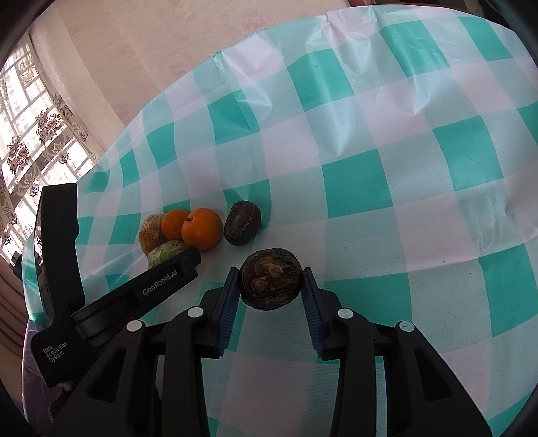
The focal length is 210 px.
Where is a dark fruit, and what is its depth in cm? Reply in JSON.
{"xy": [270, 283], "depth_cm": 10.7}
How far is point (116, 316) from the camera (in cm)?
7.9
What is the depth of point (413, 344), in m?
0.054
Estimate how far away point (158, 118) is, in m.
0.238
